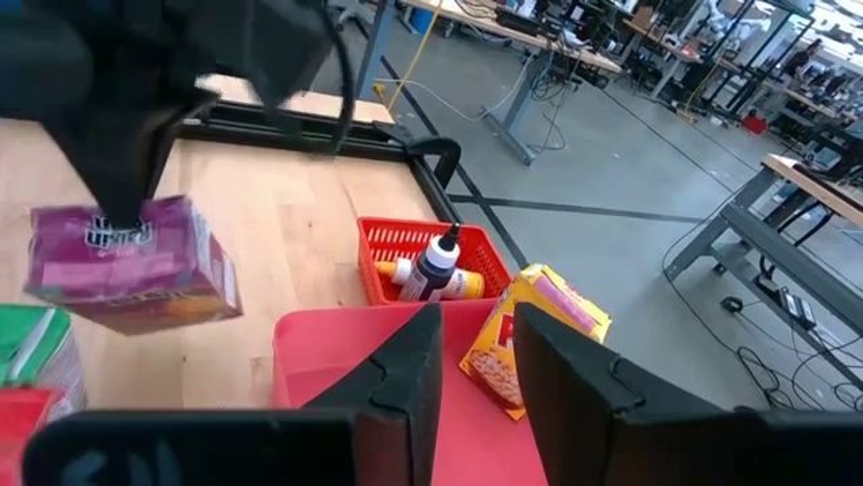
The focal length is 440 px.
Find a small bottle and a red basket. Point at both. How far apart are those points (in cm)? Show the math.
Small bottle: at (433, 270), depth ≈ 38.0 cm
Red basket: at (394, 238), depth ≈ 45.7 cm
Gap across the image ≈ 5.0 cm
Depth gap = 45.7 − 38.0 = 7.7 cm
Distance = √(gap across the image² + depth gap²) = √(5.0² + 7.7²) = 9.2 cm
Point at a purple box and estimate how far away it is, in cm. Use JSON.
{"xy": [142, 278], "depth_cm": 21.6}
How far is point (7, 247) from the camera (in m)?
0.336
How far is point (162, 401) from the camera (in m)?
0.297
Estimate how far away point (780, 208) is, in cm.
229.9
